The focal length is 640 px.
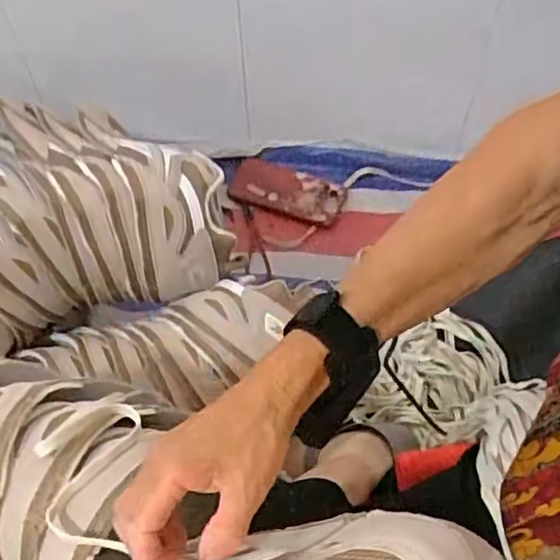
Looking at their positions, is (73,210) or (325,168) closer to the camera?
(73,210)

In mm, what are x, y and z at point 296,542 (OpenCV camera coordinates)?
(10, 163, 373)

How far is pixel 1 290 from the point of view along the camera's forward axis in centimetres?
60.3

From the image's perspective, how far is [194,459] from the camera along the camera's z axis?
12.31 inches

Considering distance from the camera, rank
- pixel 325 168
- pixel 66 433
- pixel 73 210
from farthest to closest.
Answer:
pixel 325 168
pixel 73 210
pixel 66 433

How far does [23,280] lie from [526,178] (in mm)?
446

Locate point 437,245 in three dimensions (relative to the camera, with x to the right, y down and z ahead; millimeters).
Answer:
(85, -15, 362)

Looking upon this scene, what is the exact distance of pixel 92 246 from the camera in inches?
24.00

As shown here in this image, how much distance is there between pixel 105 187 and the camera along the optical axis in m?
0.603

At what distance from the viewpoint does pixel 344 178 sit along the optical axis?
958 mm

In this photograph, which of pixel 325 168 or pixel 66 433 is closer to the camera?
pixel 66 433

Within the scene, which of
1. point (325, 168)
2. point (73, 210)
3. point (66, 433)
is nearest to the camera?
point (66, 433)

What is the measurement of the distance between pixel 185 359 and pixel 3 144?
0.249 metres

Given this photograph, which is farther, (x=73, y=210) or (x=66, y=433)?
(x=73, y=210)

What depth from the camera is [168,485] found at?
0.307 meters

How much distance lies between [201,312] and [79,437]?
256 mm

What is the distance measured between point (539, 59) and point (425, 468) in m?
0.615

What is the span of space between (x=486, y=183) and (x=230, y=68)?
1.962 feet

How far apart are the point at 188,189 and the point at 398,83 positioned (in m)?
0.436

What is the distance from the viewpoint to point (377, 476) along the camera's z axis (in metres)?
0.602

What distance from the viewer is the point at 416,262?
36.2cm

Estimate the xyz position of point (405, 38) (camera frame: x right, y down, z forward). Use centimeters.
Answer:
(15.5, -28.4, 88.8)

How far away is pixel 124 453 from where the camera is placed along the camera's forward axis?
0.399m
